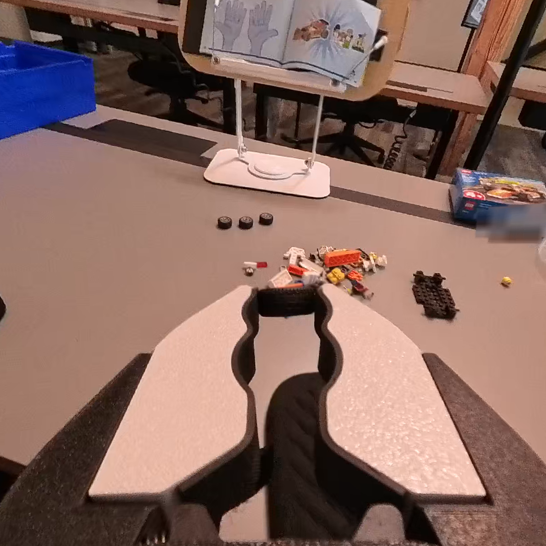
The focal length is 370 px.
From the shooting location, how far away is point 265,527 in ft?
0.780

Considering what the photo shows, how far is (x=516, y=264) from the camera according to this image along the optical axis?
0.552 m

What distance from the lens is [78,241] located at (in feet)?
1.622

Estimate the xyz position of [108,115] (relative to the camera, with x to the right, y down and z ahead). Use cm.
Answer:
(-37.2, -34.6, 90.6)

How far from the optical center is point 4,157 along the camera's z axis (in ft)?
2.204

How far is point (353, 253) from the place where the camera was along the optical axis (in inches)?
19.21

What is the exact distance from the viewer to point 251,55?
2.014ft

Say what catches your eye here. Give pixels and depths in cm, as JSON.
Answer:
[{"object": "black tyre", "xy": [285, 301], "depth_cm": 12.8}, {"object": "desk", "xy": [60, 255], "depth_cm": 46.7}]

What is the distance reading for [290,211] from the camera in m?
0.619

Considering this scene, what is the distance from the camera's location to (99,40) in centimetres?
214.8

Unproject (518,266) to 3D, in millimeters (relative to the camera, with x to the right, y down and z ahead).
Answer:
(369, -5, 548)

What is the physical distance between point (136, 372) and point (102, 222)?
50.1cm
